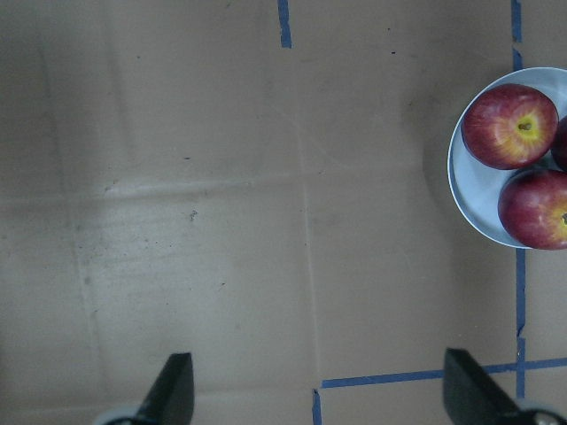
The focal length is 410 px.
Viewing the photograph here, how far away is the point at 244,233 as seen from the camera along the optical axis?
1.447 feet

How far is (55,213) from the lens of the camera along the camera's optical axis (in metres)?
0.435

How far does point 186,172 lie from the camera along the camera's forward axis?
43.1cm

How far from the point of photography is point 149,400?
11.4 cm

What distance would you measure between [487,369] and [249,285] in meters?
0.288

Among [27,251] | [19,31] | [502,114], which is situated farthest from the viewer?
[27,251]

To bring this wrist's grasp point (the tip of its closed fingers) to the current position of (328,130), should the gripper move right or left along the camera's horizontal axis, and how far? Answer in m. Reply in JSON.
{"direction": "right", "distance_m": 0.030}

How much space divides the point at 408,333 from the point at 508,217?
16.4cm

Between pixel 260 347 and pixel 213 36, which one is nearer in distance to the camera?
pixel 213 36

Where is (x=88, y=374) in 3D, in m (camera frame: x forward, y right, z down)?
(0.460, -0.226, 0.186)

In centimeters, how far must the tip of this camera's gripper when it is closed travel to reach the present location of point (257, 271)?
29.1

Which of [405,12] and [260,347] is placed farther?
[260,347]

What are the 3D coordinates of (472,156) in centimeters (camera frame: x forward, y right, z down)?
(42.4, 19.0, -5.5)

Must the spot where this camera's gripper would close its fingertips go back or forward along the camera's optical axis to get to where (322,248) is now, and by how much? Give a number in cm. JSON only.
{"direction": "forward", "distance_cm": 28.5}

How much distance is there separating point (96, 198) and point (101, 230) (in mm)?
35

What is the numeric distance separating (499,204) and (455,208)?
0.139 ft

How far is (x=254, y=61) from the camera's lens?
417mm

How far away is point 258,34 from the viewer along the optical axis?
41.4cm

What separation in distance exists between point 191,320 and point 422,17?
1.318ft

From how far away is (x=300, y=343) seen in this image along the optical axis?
45.9 centimetres

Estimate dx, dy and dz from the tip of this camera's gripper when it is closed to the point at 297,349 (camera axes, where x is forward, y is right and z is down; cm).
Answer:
(30.0, -0.1, 9.7)

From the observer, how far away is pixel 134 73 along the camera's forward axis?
0.417 m

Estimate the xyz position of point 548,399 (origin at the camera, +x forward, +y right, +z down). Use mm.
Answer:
(471, 301, 221)

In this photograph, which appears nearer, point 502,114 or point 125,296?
point 502,114

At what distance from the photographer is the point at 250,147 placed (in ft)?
1.407

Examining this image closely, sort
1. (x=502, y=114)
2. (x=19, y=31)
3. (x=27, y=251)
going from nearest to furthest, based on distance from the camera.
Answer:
(x=502, y=114) → (x=19, y=31) → (x=27, y=251)

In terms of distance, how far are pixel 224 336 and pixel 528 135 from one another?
14.35 inches
